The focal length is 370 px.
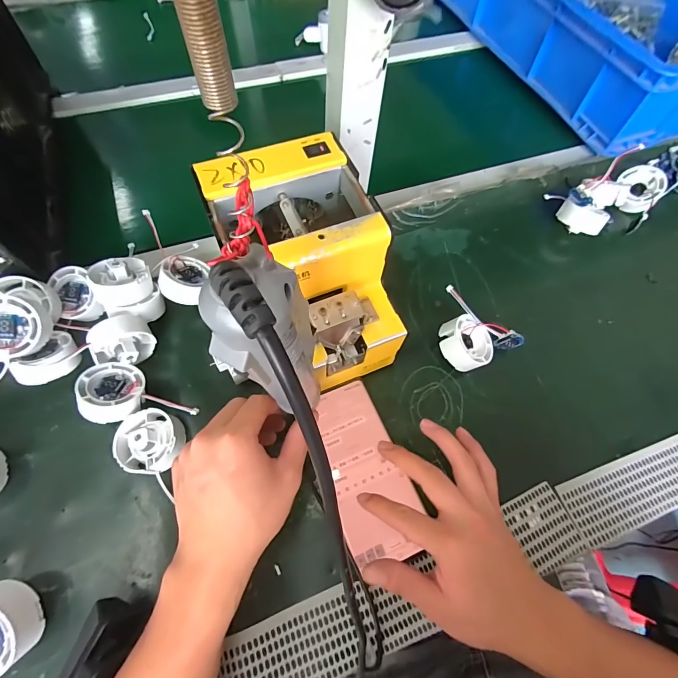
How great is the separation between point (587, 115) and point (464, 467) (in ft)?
1.833

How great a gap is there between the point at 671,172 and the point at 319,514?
0.670 meters

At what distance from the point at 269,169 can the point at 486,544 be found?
332 millimetres

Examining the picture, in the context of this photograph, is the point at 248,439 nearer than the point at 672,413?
Yes

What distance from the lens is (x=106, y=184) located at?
2.231 ft

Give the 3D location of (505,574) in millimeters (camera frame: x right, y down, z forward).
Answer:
(118, 167, 260)

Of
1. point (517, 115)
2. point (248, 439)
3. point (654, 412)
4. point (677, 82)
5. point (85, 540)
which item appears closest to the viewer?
point (248, 439)

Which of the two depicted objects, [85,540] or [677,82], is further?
[677,82]

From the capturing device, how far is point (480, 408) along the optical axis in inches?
14.65

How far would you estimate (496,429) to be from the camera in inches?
14.26

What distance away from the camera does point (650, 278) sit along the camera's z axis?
45.4 centimetres

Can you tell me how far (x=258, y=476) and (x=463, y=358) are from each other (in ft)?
0.727

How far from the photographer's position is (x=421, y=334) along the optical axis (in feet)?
1.329

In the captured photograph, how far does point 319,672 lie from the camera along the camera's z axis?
0.893 feet

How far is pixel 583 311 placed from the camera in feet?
1.419

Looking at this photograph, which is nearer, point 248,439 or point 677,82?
point 248,439

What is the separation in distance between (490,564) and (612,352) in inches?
11.36

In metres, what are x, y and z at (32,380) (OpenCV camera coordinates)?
(-0.281, 0.038, 0.336)

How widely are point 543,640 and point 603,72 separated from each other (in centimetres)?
65.0

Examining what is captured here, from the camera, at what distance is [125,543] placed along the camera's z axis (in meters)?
0.307

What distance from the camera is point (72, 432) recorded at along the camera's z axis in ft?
1.110

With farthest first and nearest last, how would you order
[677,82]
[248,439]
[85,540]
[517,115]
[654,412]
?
1. [517,115]
2. [677,82]
3. [654,412]
4. [85,540]
5. [248,439]

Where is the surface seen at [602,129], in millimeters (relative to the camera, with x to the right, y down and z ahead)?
(375, -298, 521)
